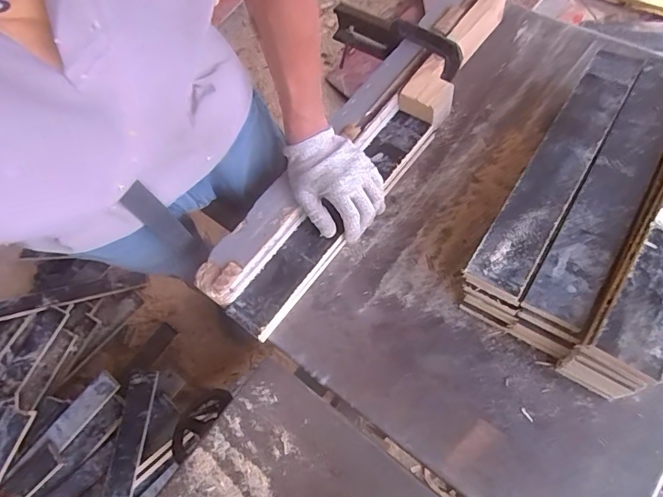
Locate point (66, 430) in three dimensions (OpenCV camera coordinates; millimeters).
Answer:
(-682, 467, 1166)

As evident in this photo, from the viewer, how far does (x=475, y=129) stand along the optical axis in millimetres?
706

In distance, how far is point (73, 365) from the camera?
1404mm

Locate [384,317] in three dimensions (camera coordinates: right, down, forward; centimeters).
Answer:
(7.1, 9.1, 60.5)

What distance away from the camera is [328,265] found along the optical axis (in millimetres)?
649

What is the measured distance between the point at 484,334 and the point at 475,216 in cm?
17.1

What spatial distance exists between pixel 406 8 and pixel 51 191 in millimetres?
1982

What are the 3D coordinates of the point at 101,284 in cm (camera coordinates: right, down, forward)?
(-78.3, 12.3, 154.4)

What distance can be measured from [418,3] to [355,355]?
176.4cm

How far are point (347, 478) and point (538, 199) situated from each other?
0.400m

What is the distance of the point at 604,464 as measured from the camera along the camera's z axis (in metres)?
0.496

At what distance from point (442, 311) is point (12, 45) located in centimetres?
51.8

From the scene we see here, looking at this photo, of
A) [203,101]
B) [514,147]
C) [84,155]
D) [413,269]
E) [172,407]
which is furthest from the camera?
[172,407]

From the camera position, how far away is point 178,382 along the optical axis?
1247 millimetres

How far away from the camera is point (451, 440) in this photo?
0.525 metres

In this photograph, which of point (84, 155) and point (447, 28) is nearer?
point (84, 155)

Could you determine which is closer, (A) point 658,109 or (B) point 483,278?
(B) point 483,278

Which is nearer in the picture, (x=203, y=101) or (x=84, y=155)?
(x=84, y=155)

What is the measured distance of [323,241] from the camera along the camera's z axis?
0.631 meters

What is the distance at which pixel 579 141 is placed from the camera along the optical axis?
57.5 centimetres

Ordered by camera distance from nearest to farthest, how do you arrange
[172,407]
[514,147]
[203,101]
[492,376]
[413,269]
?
[203,101] → [492,376] → [413,269] → [514,147] → [172,407]

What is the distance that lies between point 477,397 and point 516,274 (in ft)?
0.521

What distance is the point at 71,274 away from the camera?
62.01 inches
